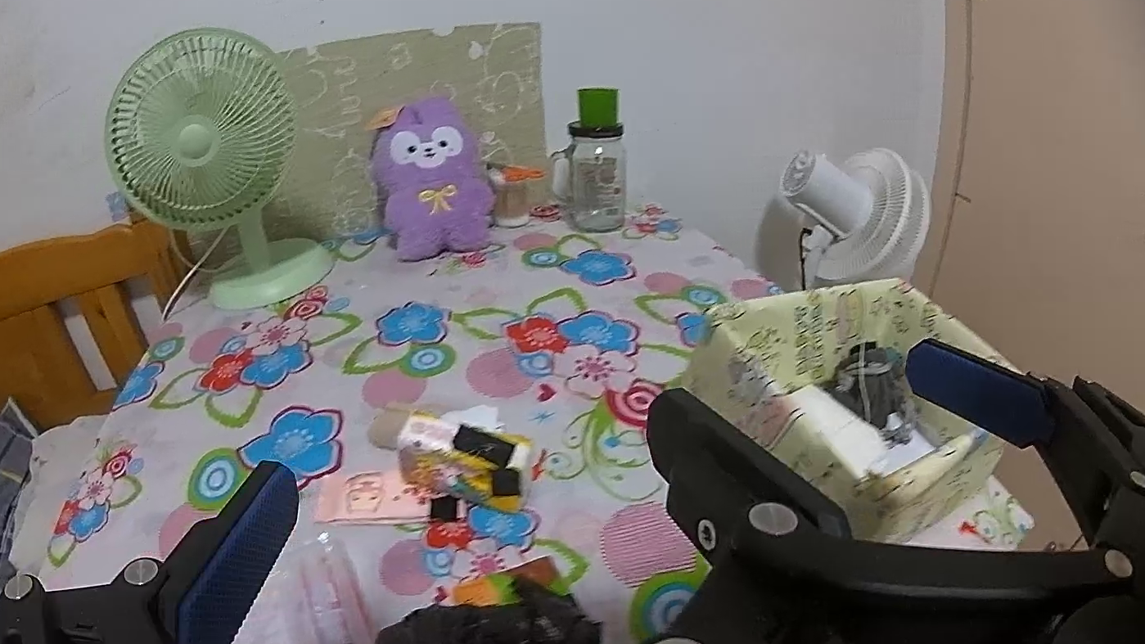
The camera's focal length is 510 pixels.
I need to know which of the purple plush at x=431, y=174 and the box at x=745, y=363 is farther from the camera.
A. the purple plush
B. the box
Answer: A
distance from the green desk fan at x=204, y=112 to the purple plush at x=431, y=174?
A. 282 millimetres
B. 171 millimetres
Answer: A
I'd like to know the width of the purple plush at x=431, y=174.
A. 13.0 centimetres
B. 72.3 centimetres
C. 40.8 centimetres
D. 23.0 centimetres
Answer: A
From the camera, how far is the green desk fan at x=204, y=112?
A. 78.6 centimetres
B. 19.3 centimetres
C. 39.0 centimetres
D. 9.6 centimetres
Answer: C
